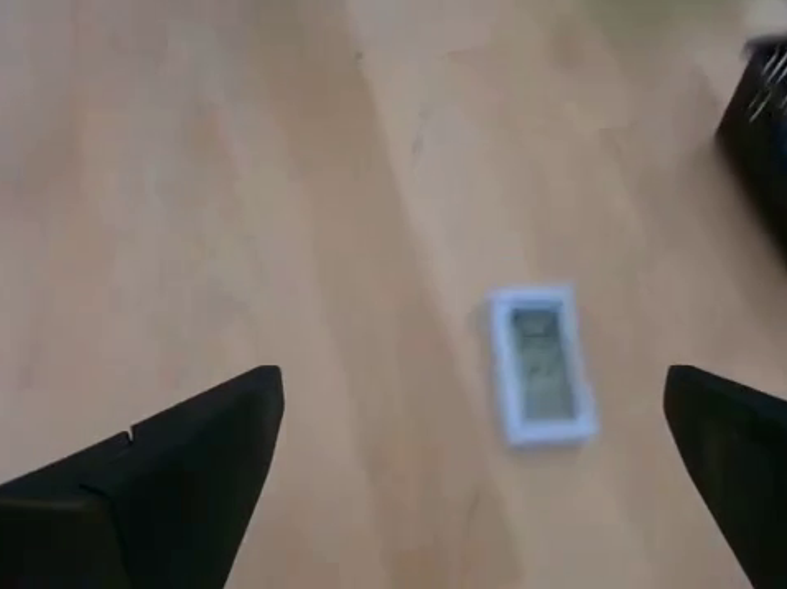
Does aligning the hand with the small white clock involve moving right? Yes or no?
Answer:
Yes
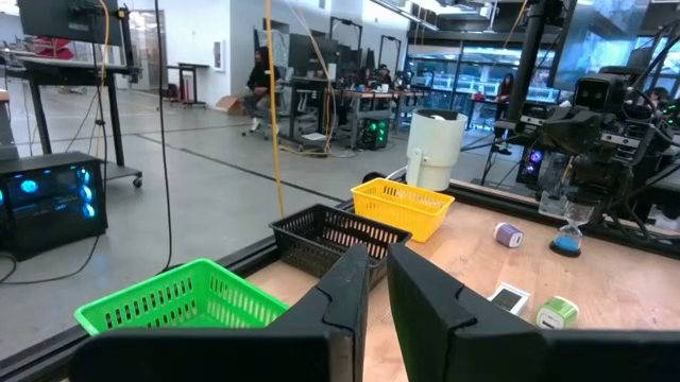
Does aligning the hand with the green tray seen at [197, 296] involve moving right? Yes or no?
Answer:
No
